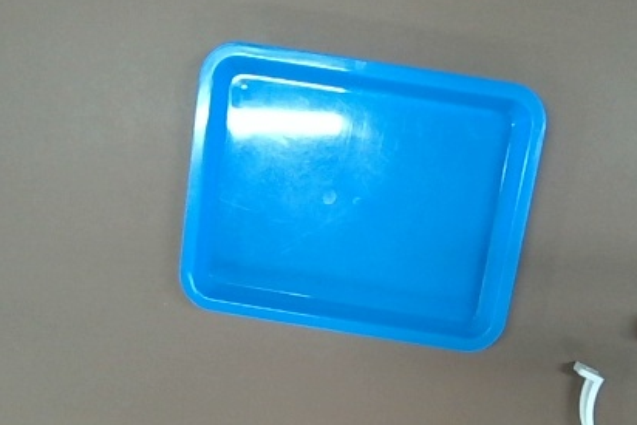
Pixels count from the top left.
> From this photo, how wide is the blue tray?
33.3 cm
